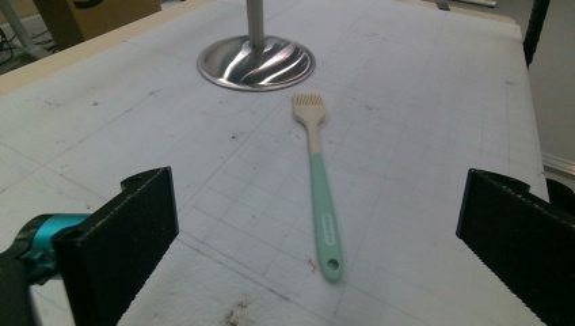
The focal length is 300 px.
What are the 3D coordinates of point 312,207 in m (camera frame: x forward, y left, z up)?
(0.220, -0.018, -0.033)

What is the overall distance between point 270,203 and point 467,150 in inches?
7.50

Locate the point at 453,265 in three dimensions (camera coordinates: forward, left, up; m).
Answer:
(0.191, -0.108, -0.067)

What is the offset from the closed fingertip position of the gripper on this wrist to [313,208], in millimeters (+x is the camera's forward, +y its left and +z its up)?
(101, -9, -26)

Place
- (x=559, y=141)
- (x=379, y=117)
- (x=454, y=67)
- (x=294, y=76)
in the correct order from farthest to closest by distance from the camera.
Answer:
(x=559, y=141), (x=454, y=67), (x=294, y=76), (x=379, y=117)

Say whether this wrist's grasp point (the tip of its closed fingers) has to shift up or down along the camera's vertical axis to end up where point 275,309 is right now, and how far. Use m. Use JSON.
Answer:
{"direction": "down", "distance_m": 0.076}

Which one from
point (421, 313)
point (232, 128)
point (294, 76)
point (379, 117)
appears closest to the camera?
point (421, 313)

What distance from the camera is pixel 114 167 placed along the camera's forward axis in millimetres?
239

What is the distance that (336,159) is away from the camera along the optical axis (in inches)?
10.08

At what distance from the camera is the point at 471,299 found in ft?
0.577

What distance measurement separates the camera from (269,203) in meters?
0.221

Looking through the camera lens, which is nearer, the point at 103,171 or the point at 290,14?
the point at 103,171

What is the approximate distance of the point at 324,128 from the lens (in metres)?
0.285

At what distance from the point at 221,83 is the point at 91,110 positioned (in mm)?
133

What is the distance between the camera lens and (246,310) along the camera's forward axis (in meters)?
0.167

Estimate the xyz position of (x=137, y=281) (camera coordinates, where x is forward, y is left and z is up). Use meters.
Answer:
(0.072, 0.037, -0.029)

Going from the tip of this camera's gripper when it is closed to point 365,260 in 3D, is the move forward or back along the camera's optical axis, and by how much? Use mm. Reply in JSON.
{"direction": "forward", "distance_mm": 78}

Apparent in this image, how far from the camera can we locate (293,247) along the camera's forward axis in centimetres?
19.5

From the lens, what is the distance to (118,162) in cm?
24.3

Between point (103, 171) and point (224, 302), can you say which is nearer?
point (224, 302)

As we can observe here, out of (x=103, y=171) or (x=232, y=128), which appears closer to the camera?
(x=103, y=171)

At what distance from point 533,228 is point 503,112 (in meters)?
0.315

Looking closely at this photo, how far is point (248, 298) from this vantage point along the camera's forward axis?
17.2 centimetres

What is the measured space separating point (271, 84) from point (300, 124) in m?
0.071

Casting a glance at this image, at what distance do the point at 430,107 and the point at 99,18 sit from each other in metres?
1.653

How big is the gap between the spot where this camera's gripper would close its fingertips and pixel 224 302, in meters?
0.103

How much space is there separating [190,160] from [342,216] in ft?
0.434
